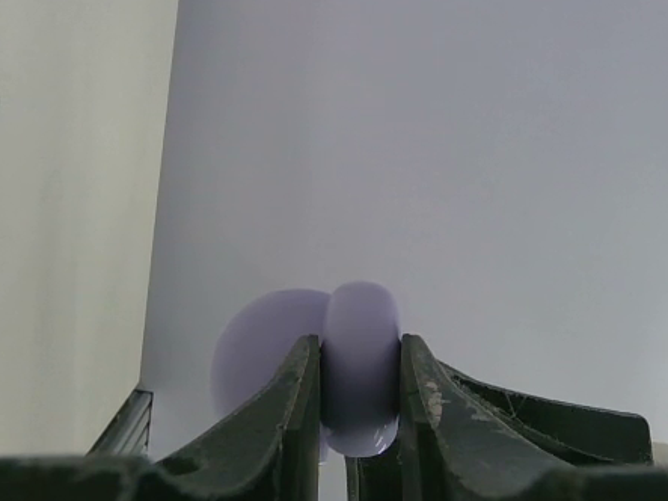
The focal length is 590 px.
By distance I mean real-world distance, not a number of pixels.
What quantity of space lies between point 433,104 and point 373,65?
8.9 centimetres

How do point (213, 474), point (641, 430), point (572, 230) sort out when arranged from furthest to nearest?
point (572, 230), point (641, 430), point (213, 474)

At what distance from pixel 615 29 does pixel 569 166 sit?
18.0cm

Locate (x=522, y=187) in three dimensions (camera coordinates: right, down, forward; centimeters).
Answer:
(24.8, -8.2, 76.0)

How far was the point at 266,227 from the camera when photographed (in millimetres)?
763

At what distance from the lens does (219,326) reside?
30.97 inches

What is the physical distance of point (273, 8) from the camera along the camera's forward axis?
2.351 ft

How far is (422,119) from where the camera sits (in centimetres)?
74.3

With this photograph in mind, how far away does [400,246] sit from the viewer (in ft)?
2.529

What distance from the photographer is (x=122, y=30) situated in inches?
19.36

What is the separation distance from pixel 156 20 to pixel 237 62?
0.507 feet

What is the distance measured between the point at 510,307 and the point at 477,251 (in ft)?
0.303

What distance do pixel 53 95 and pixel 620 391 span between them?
79.1 centimetres

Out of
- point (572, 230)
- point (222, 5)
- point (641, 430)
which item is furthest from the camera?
point (572, 230)

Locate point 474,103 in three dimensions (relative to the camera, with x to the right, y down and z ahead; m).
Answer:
(0.178, -0.186, 0.740)

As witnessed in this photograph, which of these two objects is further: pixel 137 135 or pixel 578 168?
pixel 578 168

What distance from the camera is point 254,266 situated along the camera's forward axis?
2.532ft

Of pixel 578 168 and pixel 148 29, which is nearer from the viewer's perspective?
pixel 148 29

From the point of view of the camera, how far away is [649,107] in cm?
74.6

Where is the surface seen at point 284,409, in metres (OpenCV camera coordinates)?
(-0.008, 0.025, 0.093)

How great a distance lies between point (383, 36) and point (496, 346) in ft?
1.421

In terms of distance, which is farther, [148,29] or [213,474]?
[148,29]

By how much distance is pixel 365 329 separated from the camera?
13.8 centimetres
